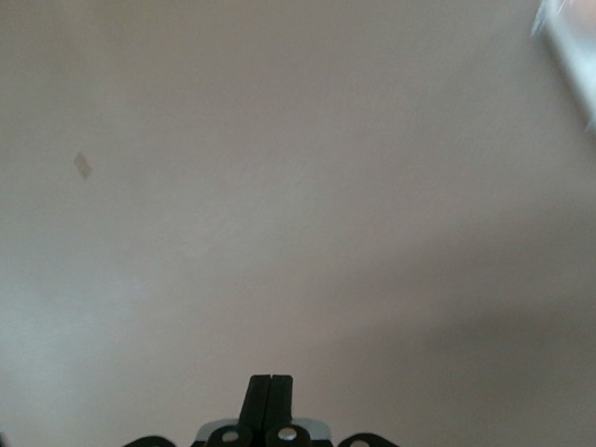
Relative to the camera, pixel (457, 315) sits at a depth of 318 mm.
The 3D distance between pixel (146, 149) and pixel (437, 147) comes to 297 mm.
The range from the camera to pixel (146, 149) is 455 mm.
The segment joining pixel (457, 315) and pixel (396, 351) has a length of 62 mm.
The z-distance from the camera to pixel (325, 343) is 388 mm.
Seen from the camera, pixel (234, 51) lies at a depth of 368 mm.
